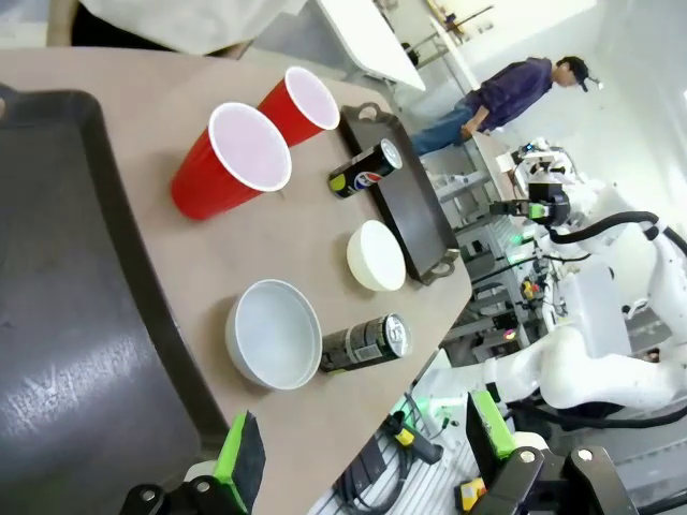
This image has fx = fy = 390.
1. Identify the one closer to the camera: point (228, 491) or point (81, 148).
point (228, 491)
2. Which one's further back, point (631, 152) or point (163, 282)?
point (631, 152)
3. Please report the distance between the lens and point (479, 50). Give it in centimeters.
294.6
4. Pick the farther one: point (234, 336) or point (553, 108).
point (553, 108)
5. Report the point-to-point distance between point (631, 152) and point (479, 50). Give it in centimeters.
175.8
